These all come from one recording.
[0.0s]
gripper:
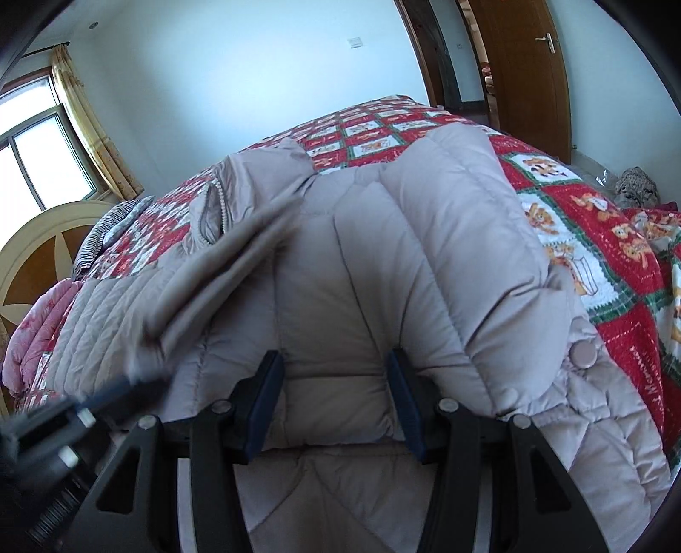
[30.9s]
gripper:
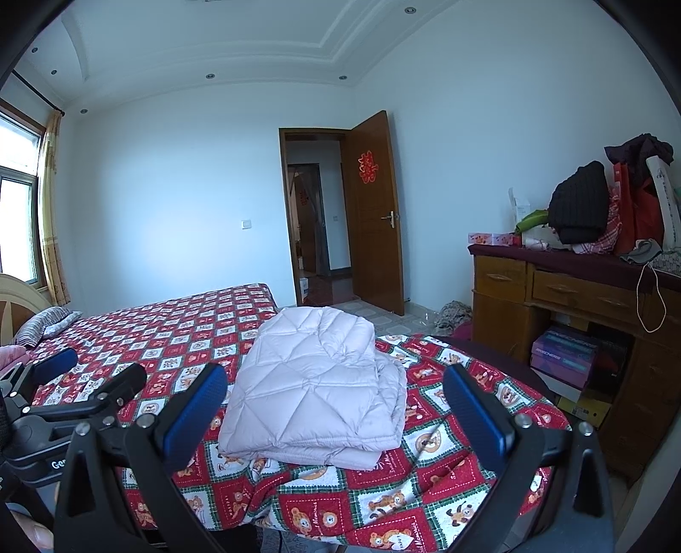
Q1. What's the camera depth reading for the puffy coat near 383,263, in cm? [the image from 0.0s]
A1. Approximately 11.4 cm

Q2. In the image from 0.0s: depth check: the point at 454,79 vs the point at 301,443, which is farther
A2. The point at 454,79

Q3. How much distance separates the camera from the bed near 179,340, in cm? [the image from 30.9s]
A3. Approximately 75.4 cm

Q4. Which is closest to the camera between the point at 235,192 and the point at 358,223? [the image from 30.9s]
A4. The point at 235,192

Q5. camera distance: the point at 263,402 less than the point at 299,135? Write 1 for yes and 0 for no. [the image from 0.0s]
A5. 1

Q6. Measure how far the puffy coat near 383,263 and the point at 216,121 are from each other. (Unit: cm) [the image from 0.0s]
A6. Approximately 200.4 cm

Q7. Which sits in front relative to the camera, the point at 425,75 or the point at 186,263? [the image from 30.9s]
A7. The point at 425,75

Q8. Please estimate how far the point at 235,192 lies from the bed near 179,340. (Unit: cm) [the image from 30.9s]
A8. Approximately 171.8 cm

